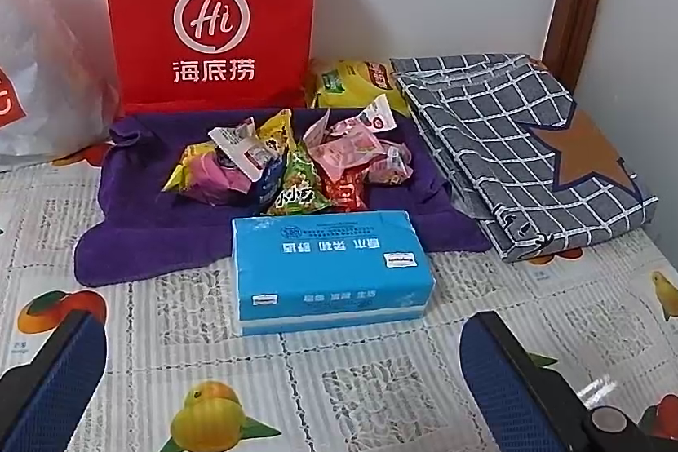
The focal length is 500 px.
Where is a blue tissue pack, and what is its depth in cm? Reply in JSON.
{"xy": [331, 280], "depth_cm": 37.1}
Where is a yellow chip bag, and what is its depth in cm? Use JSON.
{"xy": [350, 81], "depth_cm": 65.1}
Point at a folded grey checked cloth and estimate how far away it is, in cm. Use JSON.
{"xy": [521, 145], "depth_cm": 59.2}
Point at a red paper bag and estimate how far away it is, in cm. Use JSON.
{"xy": [211, 6], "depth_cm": 52.1}
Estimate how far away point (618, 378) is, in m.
0.348
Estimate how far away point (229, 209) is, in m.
0.508
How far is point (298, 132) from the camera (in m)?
0.615
